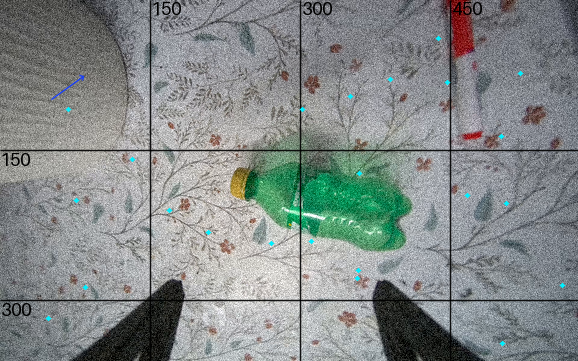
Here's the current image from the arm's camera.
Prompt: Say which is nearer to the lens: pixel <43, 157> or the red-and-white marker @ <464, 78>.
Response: the red-and-white marker @ <464, 78>

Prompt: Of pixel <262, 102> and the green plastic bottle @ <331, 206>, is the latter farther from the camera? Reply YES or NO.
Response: NO

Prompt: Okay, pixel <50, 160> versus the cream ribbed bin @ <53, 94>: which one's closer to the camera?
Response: the cream ribbed bin @ <53, 94>

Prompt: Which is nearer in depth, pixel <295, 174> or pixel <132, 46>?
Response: pixel <295, 174>

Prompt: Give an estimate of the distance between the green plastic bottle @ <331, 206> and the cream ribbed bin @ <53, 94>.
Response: roughly 278 mm

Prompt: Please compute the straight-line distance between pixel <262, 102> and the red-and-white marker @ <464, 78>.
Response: roughly 188 mm

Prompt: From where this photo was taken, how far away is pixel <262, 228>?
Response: roughly 246 mm

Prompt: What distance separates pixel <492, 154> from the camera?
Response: roughly 187 mm

